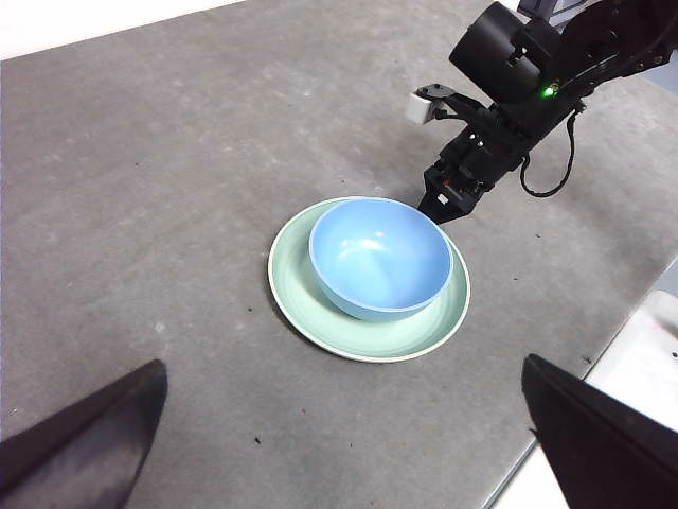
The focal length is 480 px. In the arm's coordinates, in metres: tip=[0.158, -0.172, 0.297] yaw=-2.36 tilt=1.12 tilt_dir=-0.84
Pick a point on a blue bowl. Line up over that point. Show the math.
Blue bowl: at (382, 259)
Spot straight below the gripper: below the picture
Offset right in the picture ≈ 0.064 m
Offset up in the picture ≈ 0.280 m
Picture right, in the arm's axes = (cos(yaw), sin(yaw)) = (cos(-2.36), sin(-2.36)) = (-0.710, -0.704)
Picture up, in the arm's axes = (-sin(yaw), cos(yaw)) = (0.704, -0.710)
Move = offset right × picture right + offset up × picture up = 0.064 × (-0.710, -0.704) + 0.280 × (0.704, -0.710) = (0.152, -0.244) m
New position = tip + move = (0.158, -0.172) + (0.152, -0.244) = (0.310, -0.416) m
Distance to move = √(0.152² + (-0.244)²) = 0.287 m
Lined up already (within 0.02 m)? 0.287 ≥ 0.02, so no
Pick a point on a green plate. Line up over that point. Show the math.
Green plate: at (352, 338)
Spot straight below the gripper: below the picture
Offset right in the picture ≈ 0.030 m
Offset up in the picture ≈ 0.184 m
Picture right, in the arm's axes = (cos(yaw), sin(yaw)) = (cos(-2.36), sin(-2.36)) = (-0.710, -0.704)
Picture up, in the arm's axes = (-sin(yaw), cos(yaw)) = (0.704, -0.710)
Move = offset right × picture right + offset up × picture up = 0.030 × (-0.710, -0.704) + 0.184 × (0.704, -0.710) = (0.108, -0.152) m
New position = tip + move = (0.158, -0.172) + (0.108, -0.152) = (0.266, -0.324) m
Distance to move = √(0.108² + (-0.152)²) = 0.186 m
Lined up already (within 0.02 m)? 0.186 ≥ 0.02, so no
